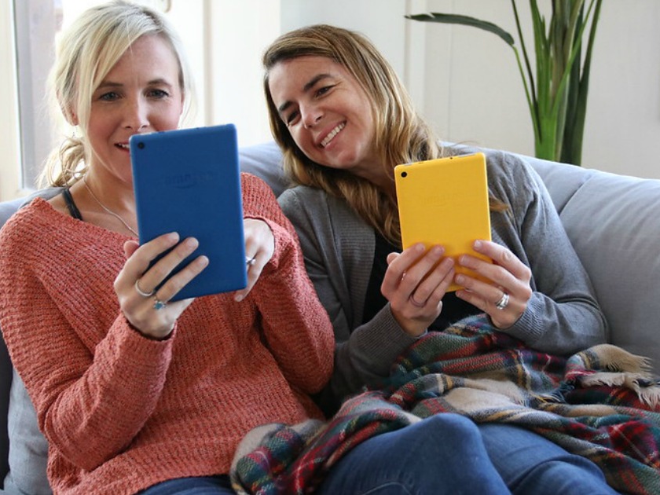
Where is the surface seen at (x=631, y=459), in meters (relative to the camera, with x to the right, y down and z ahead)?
(0.40, 0.28, 1.25)

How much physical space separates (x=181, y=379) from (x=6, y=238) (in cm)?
31

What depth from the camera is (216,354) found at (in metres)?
1.43

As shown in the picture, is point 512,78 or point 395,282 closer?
point 395,282

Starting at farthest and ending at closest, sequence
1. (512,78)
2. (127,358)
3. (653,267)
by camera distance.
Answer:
(512,78), (653,267), (127,358)

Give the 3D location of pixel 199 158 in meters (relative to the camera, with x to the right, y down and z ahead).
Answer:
(-0.16, -0.11, 1.17)

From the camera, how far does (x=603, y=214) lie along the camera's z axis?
1.71 m

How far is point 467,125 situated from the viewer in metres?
3.25

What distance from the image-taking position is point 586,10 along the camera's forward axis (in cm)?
305

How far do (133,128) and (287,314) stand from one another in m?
0.35

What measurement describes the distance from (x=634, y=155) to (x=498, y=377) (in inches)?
72.3

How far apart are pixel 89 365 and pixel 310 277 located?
17.1 inches

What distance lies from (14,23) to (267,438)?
316 centimetres

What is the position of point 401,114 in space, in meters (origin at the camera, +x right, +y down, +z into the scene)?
(0.13, -0.24, 1.73)

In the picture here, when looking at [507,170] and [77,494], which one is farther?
[507,170]

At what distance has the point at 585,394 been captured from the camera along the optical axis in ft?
4.70

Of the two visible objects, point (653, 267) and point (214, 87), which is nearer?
point (653, 267)

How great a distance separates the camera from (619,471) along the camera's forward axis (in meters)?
1.26

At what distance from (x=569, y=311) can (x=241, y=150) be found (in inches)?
28.0

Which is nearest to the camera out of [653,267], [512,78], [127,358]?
[127,358]

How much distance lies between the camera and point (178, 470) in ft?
4.22

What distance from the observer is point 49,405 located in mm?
1297

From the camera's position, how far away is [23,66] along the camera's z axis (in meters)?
4.06
